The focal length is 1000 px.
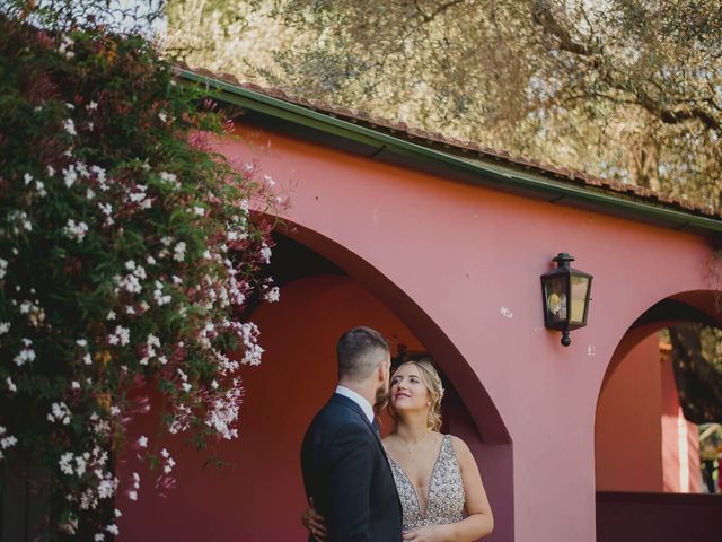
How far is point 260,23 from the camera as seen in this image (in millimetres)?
12781

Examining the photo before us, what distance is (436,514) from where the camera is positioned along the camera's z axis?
4566 mm

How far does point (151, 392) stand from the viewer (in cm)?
788

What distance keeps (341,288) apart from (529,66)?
4713 millimetres

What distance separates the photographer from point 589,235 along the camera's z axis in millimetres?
7660

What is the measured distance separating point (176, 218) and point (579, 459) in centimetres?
428

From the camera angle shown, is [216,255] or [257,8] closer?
[216,255]

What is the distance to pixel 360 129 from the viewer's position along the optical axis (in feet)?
19.3

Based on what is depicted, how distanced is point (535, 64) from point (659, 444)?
5.46m

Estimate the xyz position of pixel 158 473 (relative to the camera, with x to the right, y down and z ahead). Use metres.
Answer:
(-1.60, 1.60, 7.93)

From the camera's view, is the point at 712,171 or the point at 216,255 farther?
the point at 712,171

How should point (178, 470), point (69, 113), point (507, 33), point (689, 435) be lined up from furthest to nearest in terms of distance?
point (689, 435), point (507, 33), point (178, 470), point (69, 113)

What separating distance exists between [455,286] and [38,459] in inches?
136

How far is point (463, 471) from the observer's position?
185 inches

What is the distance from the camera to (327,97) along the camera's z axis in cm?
1187

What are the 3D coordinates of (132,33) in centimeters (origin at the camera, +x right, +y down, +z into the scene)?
(-97, -101, 428)

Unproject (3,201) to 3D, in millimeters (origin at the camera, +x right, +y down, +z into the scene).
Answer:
(-1284, -249, 3609)

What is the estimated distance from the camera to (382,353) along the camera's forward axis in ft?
12.9

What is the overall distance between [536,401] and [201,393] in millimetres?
3307

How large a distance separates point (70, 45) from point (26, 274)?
39.1 inches

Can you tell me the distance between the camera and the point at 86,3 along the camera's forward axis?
4.25 metres

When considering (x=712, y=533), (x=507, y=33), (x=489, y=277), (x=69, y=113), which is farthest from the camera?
(x=507, y=33)
